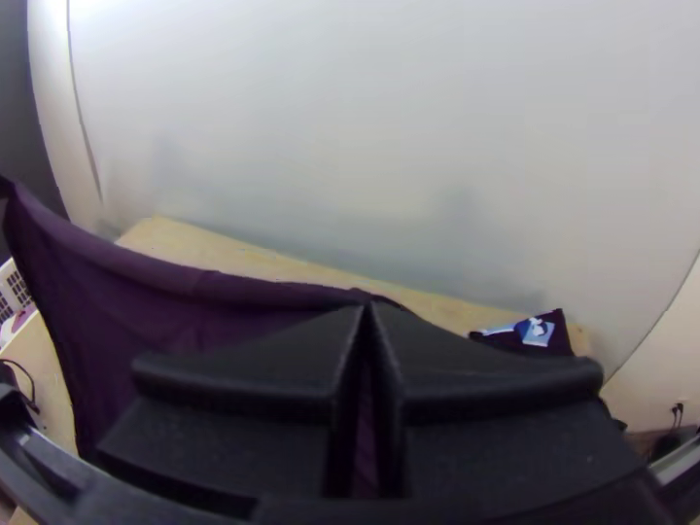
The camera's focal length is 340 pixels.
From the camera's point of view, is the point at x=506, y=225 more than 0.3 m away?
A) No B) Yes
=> B
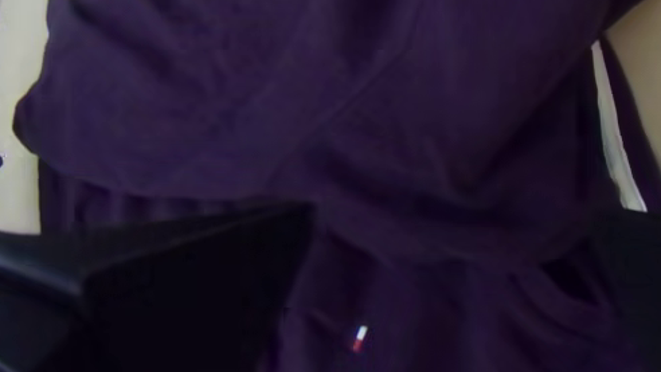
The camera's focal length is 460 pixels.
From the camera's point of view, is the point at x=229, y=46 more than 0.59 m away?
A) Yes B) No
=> B
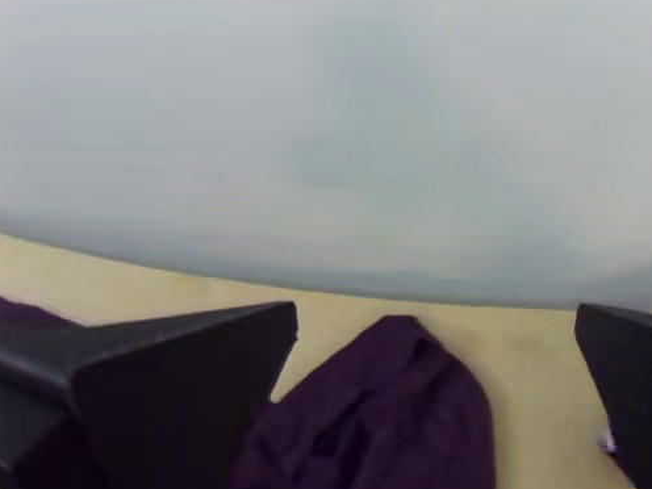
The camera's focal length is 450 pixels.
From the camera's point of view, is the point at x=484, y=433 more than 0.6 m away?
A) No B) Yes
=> A
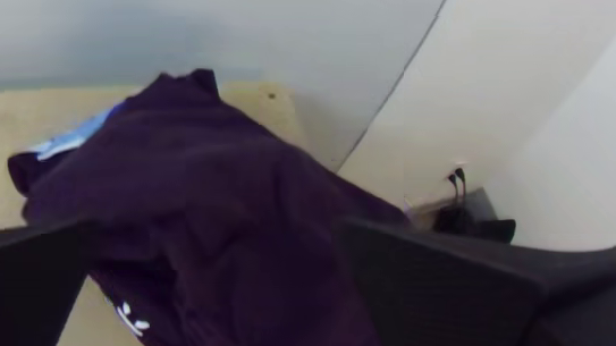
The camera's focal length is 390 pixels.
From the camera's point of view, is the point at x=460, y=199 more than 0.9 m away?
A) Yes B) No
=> A
